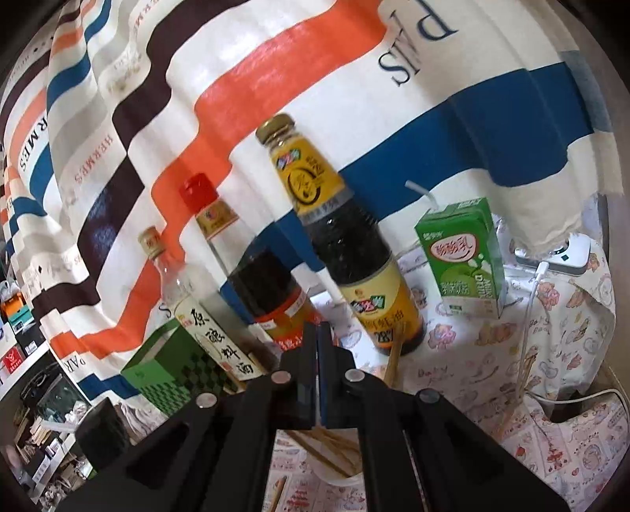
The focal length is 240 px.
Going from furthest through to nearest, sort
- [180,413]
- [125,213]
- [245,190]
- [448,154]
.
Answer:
[125,213] > [245,190] > [448,154] > [180,413]

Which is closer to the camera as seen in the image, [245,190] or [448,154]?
[448,154]

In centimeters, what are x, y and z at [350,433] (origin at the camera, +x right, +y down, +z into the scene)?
(4.5, 20.3, 23.8)

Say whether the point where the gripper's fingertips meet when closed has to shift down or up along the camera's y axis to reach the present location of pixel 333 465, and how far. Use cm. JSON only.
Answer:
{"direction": "down", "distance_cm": 19.1}

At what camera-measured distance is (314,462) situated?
28.7 cm

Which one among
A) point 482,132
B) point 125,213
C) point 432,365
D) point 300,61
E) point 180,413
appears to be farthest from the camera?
point 125,213

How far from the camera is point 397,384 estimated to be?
0.214m

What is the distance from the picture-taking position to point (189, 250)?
10.19 inches

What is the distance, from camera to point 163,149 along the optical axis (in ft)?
0.721

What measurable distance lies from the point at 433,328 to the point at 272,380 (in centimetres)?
20.7

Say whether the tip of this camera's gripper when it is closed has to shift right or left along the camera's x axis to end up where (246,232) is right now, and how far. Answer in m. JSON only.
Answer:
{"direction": "left", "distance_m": 0.068}

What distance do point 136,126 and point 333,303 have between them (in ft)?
1.169

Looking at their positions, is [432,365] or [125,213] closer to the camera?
[432,365]

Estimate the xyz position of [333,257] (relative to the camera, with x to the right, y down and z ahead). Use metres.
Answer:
(0.016, -0.007, 0.193)

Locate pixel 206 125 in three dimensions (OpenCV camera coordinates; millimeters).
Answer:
(-105, -137, 190)

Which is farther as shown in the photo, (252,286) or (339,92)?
(252,286)

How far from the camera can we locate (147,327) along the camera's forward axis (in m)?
0.373

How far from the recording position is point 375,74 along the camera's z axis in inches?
6.28

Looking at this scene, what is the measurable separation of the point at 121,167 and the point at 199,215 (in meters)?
0.213

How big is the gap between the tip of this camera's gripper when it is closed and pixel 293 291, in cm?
11.9

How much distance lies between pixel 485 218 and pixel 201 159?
291 millimetres

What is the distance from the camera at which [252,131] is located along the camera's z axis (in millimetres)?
182

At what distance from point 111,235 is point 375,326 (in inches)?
14.97

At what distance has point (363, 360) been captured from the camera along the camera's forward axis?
24.8 centimetres

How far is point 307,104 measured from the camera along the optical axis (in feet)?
0.571

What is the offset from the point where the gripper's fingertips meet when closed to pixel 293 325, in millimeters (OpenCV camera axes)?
(-21, 24, 113)

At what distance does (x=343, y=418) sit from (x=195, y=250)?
0.251m
